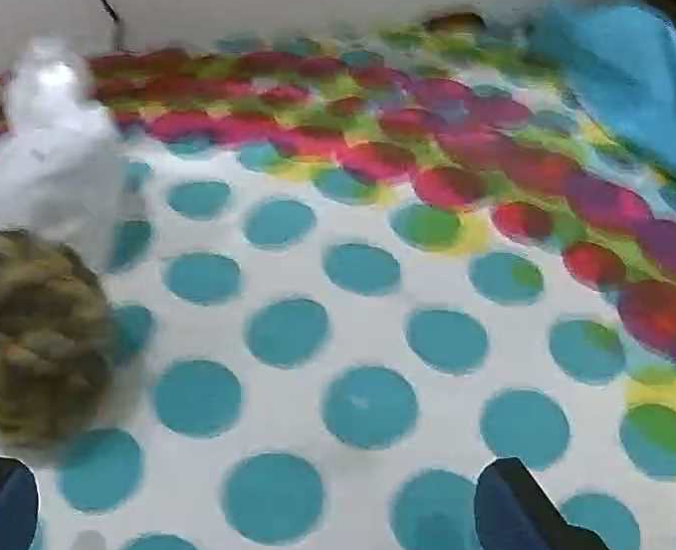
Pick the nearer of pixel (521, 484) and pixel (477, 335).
pixel (521, 484)
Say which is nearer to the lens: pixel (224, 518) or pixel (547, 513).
pixel (547, 513)
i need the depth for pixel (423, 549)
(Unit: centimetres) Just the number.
12.7
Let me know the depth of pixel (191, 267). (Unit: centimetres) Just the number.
19.1
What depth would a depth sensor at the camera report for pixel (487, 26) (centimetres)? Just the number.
32.9
